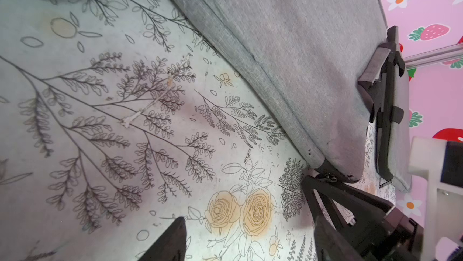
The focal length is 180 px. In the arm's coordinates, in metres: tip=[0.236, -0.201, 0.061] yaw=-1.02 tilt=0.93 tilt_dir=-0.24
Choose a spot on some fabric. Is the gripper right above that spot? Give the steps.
Fabric: pixel (288, 13)
Going straight down, the gripper lands at: (204, 201)
Gap right in the picture ≈ 0.055 m
Gap up in the picture ≈ 0.146 m
Picture right, in the arm's axes = (cos(yaw), sin(yaw)) = (cos(-1.02), sin(-1.02)) = (0.523, -0.852)
Picture up, in the arm's axes = (-sin(yaw), cos(yaw)) = (0.852, 0.523)
Move = gap right × picture right + gap up × picture up = 0.055 × (0.523, -0.852) + 0.146 × (0.852, 0.523) = (0.153, 0.029) m
Target = tip + move = (0.236, -0.201) + (0.153, 0.029) = (0.389, -0.172) m
Length of the move = √(0.153² + 0.029²) = 0.156 m
Lined up (within 0.02 m)? 0.156 ≥ 0.02, so no
